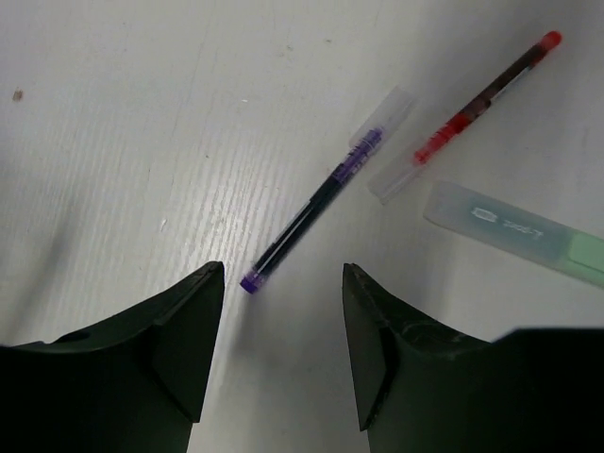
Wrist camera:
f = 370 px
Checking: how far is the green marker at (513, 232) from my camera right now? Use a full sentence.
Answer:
The green marker at (513, 232) appears at a camera distance of 19.8cm.
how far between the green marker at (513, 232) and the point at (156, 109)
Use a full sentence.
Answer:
From the green marker at (513, 232) to the point at (156, 109) it is 20.9cm.
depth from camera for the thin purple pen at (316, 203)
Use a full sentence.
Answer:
Looking through the camera, the thin purple pen at (316, 203) is about 20.2cm away.
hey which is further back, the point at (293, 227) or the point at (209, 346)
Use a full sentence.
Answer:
In terms of distance to the camera, between the point at (293, 227) and the point at (209, 346) the larger belongs to the point at (293, 227).
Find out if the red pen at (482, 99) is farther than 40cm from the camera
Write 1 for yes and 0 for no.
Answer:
0
